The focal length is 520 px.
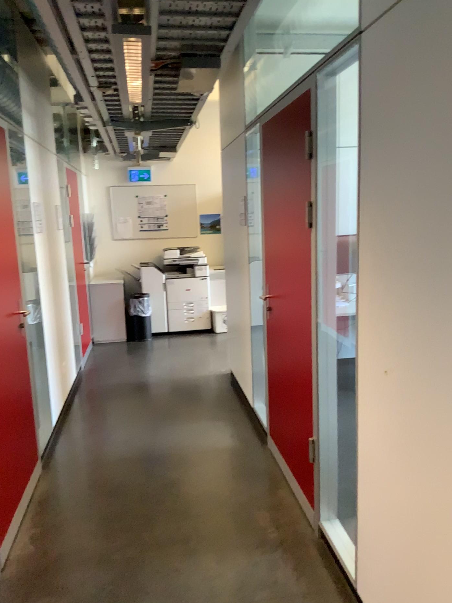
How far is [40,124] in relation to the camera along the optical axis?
3.90 meters

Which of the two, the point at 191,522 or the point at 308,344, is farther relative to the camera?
the point at 191,522

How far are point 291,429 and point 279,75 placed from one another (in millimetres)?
2312

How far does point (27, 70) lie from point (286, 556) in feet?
11.3

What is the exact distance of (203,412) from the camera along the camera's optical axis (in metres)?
4.18

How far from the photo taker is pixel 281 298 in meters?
2.79

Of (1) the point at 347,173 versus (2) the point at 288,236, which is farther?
(2) the point at 288,236

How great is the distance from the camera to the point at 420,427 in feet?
4.83

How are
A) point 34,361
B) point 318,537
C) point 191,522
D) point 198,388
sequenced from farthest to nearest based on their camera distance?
point 198,388 > point 34,361 > point 191,522 > point 318,537

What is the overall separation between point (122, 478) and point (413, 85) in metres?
2.68

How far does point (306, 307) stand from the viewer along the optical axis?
250 centimetres

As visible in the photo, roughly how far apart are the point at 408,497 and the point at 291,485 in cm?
142

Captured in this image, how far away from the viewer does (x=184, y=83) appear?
108 inches

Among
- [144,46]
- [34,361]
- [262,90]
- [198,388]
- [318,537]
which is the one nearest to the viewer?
[144,46]

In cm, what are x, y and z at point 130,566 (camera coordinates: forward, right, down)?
(237, -44, 121)

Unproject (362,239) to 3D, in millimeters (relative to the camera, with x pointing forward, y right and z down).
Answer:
(1775, 467, -213)

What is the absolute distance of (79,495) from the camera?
118 inches

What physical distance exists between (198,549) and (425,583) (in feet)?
4.17

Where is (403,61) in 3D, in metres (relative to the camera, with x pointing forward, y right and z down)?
(1.43, 0.49, -0.67)

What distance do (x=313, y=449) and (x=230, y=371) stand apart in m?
2.40

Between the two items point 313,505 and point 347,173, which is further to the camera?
point 313,505

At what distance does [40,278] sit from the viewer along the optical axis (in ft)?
11.8

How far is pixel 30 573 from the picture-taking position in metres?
2.34
